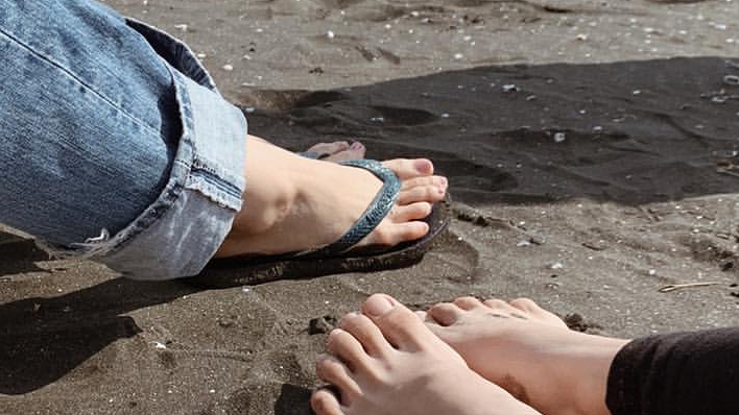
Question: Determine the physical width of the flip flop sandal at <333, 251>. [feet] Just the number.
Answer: 0.4

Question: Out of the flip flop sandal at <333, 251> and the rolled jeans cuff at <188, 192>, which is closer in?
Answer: rolled jeans cuff

